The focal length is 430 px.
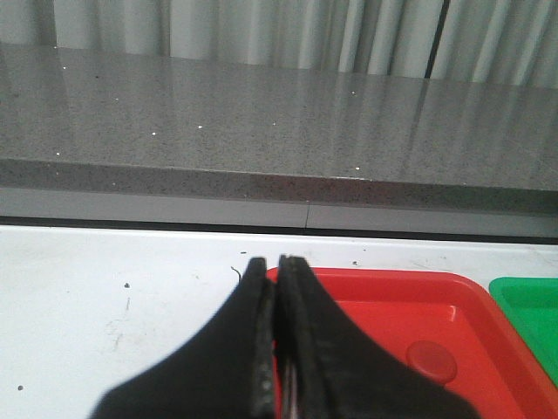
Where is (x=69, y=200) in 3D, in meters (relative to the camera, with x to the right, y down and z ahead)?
(-0.277, 0.013, 0.568)

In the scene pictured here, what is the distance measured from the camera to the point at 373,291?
19.32 inches

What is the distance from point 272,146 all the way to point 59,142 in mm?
293

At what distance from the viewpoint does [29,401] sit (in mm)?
357

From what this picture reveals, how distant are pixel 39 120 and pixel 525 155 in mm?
767

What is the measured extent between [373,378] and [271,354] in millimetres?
26

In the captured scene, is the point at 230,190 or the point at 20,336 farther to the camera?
the point at 230,190

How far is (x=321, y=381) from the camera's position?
0.07 m

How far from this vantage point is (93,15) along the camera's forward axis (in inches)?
41.58

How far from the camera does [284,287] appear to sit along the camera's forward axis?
0.349 feet

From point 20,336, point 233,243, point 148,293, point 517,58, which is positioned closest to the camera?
point 20,336

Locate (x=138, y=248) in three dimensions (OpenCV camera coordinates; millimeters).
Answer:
(-182, 75, 551)

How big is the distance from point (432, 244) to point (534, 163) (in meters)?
0.22

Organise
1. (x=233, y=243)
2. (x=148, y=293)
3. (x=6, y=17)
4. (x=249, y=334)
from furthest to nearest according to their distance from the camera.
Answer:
(x=6, y=17) > (x=233, y=243) > (x=148, y=293) > (x=249, y=334)

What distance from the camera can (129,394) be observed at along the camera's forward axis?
0.06m

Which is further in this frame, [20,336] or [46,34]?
[46,34]

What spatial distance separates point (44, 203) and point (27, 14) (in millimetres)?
718

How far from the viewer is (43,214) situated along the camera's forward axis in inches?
22.72

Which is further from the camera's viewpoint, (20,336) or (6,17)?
(6,17)

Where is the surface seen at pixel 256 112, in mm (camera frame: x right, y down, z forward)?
(-42, -143, 782)

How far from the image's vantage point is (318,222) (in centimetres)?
61.0

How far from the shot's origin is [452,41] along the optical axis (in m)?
1.11

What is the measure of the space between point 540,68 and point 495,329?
3.315ft
